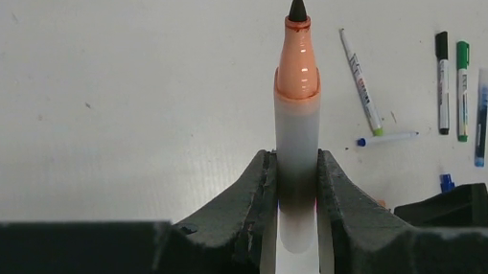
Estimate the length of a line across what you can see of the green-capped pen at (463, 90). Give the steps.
Physical size ≈ 13.8 cm
Edges: (463, 41), (463, 141)
Size in pixels = 141 - 41 = 100 px
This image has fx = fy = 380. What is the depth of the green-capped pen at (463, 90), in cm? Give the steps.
Distance from the camera = focal length × physical size / size in pixels = 380 × 13.8 / 100 = 52.4 cm
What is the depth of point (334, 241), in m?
0.076
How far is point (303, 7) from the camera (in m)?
0.104
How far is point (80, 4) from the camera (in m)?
0.328
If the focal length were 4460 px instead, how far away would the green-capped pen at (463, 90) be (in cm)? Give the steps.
Distance from the camera = focal length × physical size / size in pixels = 4460 × 13.8 / 100 = 615.5 cm
